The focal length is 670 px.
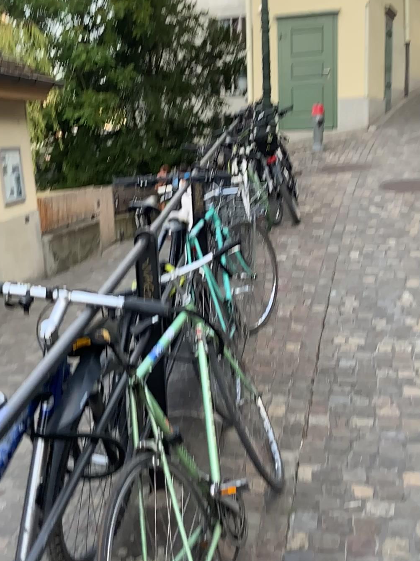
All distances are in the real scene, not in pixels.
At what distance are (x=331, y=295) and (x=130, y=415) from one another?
262 centimetres

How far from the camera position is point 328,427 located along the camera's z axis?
9.66 feet

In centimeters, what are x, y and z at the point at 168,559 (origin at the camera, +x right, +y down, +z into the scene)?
(-13, 87, 211)

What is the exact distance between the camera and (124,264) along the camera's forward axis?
6.59 ft

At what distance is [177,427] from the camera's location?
286 cm

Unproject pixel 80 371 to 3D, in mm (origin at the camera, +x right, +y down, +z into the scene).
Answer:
(-341, 239, 1753)

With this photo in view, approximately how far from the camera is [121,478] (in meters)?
1.70

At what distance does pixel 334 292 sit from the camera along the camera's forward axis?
4542 millimetres

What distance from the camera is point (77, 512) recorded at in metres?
2.12

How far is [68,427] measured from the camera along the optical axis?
1.68 m

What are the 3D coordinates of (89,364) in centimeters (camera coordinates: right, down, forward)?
(-32, 23, 180)

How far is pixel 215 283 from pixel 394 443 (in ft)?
3.68

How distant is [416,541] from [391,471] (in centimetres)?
38

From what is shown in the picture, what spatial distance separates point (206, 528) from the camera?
7.02ft

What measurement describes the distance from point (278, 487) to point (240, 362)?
1166 mm

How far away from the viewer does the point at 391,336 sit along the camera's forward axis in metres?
3.80
